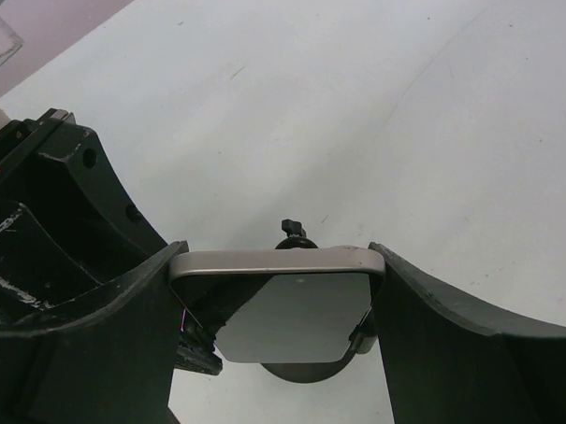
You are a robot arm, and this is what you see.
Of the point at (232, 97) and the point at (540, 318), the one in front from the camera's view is the point at (540, 318).
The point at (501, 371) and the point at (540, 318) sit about 35 centimetres from each other.
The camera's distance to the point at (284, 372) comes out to 34 centimetres.
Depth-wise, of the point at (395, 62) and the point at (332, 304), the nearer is the point at (332, 304).
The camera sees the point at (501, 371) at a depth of 6 centimetres.
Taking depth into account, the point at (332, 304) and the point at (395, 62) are 42 centimetres apart.
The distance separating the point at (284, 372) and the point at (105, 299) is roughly 28 centimetres.
